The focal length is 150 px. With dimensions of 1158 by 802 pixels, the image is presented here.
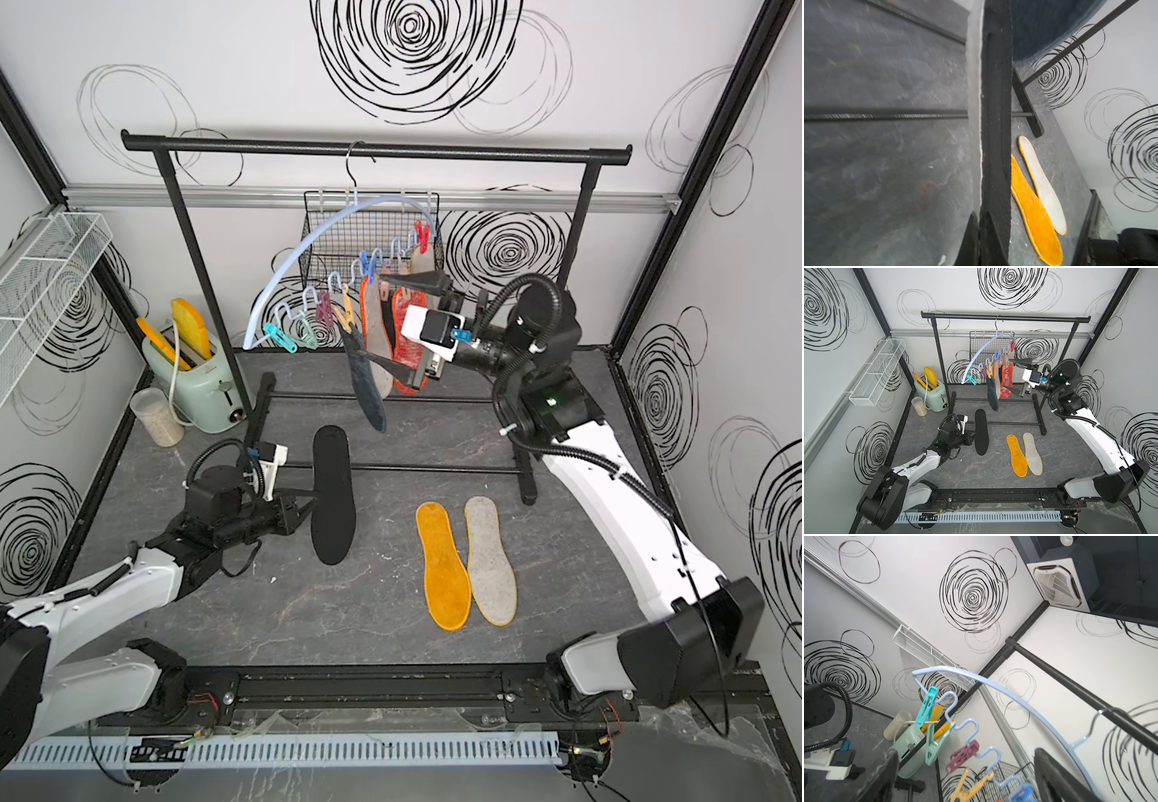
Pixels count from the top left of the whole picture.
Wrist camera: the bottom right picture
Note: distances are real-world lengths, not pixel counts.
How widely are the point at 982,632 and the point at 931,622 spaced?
259 mm

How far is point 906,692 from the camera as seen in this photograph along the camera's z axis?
0.751 metres

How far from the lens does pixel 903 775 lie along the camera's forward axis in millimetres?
532

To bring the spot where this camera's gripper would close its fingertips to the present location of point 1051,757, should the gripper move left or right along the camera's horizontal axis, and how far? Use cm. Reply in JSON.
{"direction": "right", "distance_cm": 4.8}

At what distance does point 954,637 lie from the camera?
0.718m

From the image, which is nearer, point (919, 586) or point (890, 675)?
point (919, 586)

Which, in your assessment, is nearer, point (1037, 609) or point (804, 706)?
point (804, 706)

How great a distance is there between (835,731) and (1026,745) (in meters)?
0.690

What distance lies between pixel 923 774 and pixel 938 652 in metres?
0.515

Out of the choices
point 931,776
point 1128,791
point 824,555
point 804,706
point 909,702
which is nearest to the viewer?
point 804,706

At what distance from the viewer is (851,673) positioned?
61.0 cm

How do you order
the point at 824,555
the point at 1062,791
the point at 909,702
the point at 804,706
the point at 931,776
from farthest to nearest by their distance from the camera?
the point at 909,702 → the point at 931,776 → the point at 824,555 → the point at 804,706 → the point at 1062,791

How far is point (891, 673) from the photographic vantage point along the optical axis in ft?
2.226

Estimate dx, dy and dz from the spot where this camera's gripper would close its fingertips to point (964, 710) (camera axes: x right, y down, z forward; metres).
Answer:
(-0.089, 0.172, 0.766)

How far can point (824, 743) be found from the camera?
0.848 ft

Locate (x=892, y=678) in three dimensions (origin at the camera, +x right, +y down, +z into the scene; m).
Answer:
(-0.441, 0.041, 0.690)

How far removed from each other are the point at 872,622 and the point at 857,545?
0.237 meters

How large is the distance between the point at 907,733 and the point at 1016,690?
48.6 cm

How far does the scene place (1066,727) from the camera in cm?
50.9

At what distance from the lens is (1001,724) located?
623 millimetres

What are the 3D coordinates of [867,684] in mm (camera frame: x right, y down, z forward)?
(-546, 70, 656)

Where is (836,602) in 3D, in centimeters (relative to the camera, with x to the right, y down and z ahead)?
(-52.8, -22.8, 49.1)

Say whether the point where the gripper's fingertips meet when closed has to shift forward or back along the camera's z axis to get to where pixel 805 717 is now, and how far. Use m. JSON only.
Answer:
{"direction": "forward", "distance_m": 0.133}

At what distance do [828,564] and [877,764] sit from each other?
0.683m

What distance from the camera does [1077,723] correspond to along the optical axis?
49.5 centimetres

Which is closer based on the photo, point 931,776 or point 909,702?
point 931,776

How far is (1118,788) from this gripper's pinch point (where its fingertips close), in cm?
48.8
